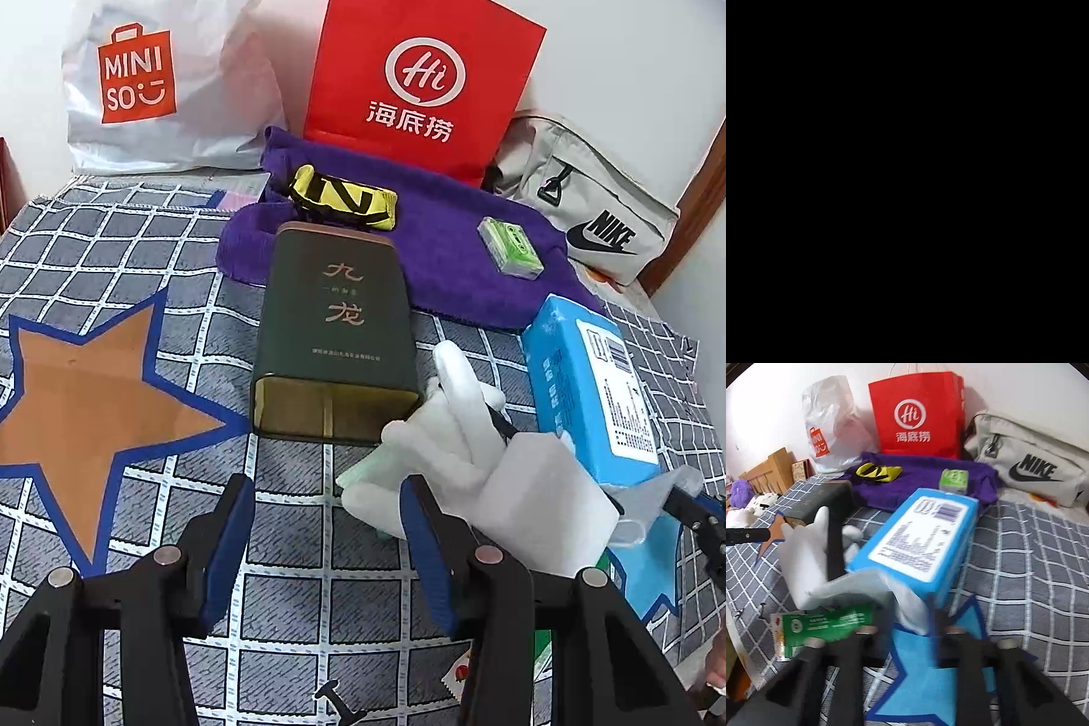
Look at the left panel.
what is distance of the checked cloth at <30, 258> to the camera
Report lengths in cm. about 21.4 cm
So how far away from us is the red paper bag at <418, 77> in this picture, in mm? about 307 mm
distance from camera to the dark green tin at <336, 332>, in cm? about 17.2 cm
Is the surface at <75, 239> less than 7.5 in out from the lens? no
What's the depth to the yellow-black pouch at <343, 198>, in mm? about 333 mm
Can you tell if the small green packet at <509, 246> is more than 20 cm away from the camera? yes
